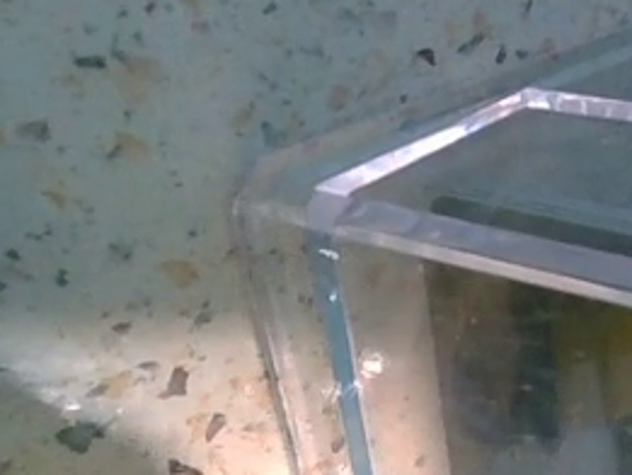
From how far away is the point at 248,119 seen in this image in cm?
8.8

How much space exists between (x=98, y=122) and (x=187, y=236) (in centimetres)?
1.3

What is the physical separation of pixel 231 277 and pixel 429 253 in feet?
0.08

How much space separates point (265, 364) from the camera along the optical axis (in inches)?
3.84

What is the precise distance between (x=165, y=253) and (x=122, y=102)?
14 mm

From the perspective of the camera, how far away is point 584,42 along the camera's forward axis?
105 mm

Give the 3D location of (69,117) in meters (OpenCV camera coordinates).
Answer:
(-0.020, -0.010, 0.080)

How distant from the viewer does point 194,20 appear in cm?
8.2

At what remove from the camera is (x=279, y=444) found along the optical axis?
0.10 meters

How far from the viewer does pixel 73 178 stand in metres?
0.08

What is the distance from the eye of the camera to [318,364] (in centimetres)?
9.6

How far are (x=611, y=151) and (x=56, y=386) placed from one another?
0.05 meters

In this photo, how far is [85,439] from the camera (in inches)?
3.55

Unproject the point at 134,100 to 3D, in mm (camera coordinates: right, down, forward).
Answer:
(-15, -11, 82)

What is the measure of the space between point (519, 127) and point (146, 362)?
0.04 meters

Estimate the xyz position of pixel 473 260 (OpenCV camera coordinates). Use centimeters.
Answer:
(1.3, 0.2, 7.5)

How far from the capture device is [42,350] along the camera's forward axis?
85 millimetres
